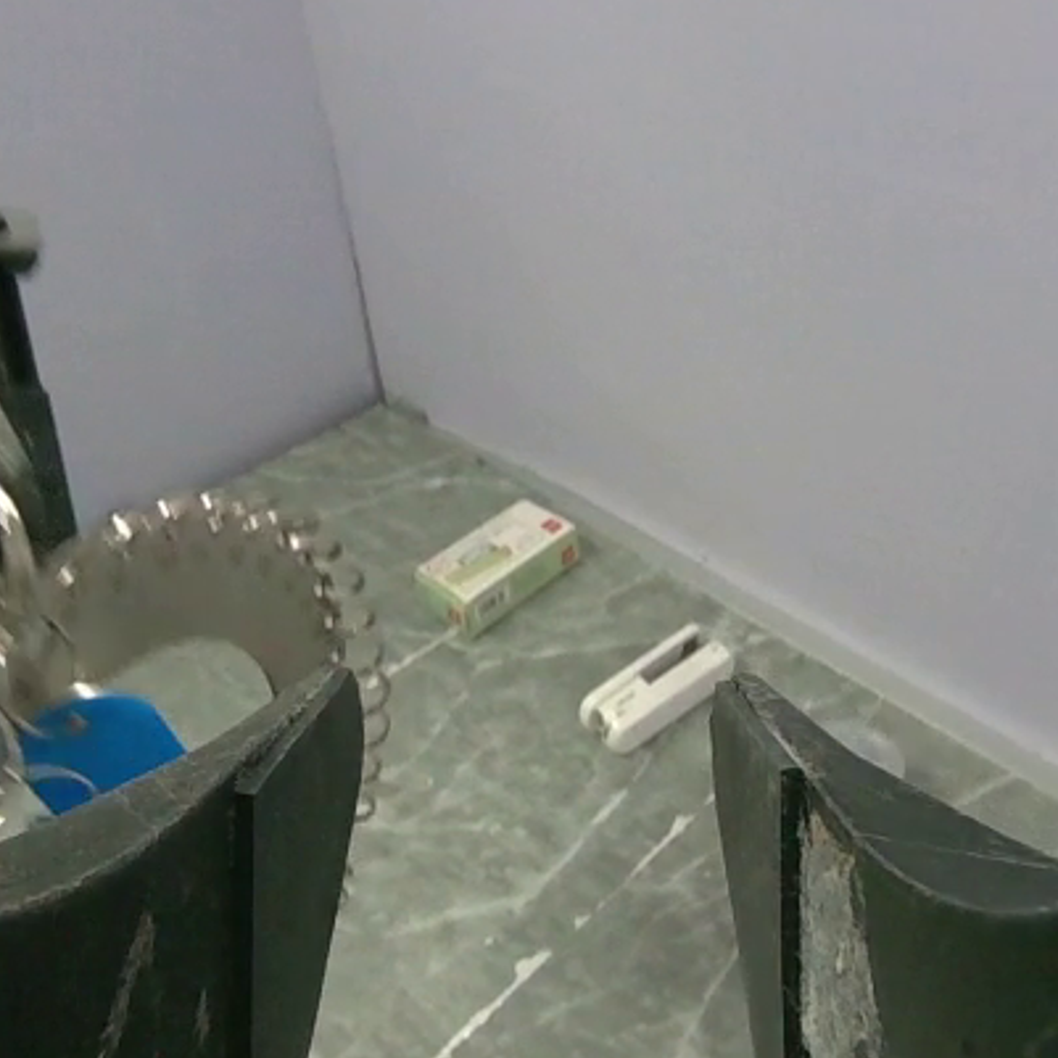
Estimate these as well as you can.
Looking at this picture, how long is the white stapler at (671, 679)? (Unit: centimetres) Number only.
10.1
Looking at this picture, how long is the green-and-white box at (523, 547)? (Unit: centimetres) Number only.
11.7
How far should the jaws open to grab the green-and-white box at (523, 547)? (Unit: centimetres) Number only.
6.3
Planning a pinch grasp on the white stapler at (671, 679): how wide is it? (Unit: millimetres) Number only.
45
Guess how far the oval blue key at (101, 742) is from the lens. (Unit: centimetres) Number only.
15.2
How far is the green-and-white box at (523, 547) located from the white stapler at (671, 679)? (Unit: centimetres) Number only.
15.7
